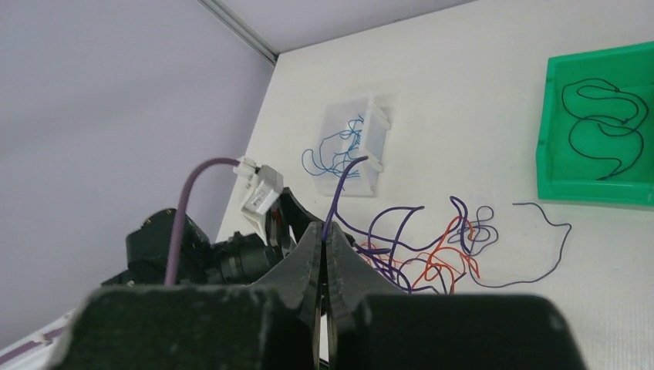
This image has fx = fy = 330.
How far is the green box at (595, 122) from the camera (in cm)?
40.3
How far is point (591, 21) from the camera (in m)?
0.50
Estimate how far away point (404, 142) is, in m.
0.61
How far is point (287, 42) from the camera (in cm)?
92.1
